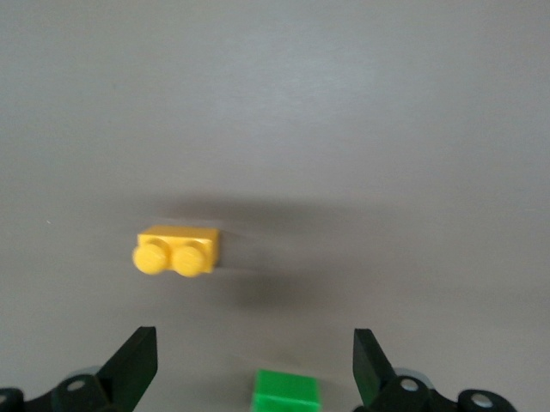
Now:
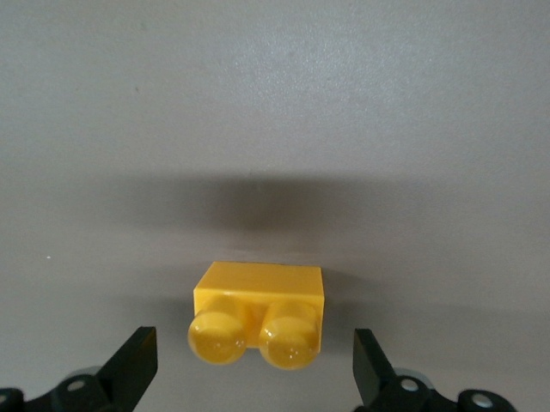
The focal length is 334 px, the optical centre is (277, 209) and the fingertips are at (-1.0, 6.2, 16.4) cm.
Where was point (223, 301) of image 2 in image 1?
[154, 240]
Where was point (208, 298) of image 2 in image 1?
[146, 238]
